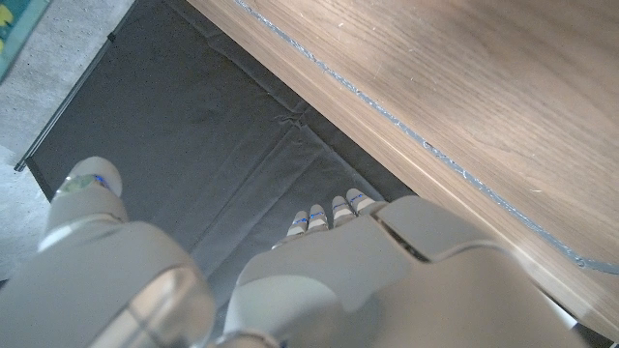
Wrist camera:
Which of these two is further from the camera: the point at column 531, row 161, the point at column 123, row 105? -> the point at column 123, row 105
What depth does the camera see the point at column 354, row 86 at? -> about 11.6 in
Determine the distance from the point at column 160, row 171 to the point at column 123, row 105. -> about 10.9 in
